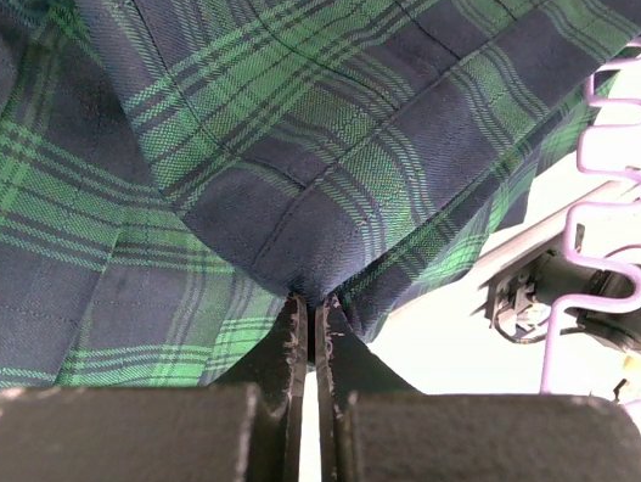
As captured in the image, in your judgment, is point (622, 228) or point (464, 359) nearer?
point (464, 359)

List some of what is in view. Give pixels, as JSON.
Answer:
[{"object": "skirt", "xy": [229, 132]}]

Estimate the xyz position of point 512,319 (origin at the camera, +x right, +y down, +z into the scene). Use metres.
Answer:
(0.228, 0.093, 0.562)

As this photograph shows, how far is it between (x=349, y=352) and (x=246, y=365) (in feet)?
0.07

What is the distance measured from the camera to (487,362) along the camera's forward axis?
58.3 centimetres

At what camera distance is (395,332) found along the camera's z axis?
432 millimetres

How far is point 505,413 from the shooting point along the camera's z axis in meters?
0.03

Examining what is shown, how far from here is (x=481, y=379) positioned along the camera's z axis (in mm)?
588

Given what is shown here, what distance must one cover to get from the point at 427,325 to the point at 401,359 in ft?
0.14

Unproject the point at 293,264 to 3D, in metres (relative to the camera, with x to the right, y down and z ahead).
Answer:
(-0.008, 0.007, 0.148)

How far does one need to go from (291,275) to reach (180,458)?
11.6cm

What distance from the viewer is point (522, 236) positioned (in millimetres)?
531

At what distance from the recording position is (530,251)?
546 mm

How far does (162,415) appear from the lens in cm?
3.3

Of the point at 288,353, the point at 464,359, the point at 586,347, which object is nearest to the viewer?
the point at 288,353

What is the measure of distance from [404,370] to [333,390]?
411 mm

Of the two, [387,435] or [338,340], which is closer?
[387,435]

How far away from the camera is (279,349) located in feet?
0.31
